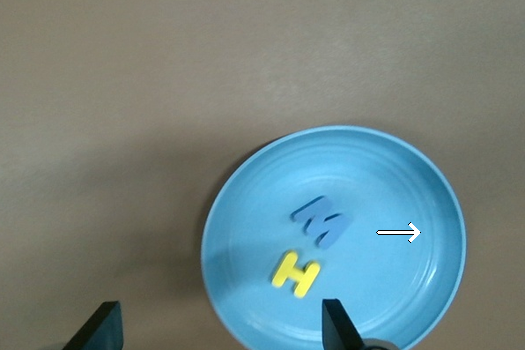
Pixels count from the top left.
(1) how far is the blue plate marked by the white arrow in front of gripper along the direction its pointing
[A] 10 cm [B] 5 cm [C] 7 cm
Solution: [A] 10 cm
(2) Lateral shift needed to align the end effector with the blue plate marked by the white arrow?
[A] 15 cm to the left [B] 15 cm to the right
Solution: [B] 15 cm to the right
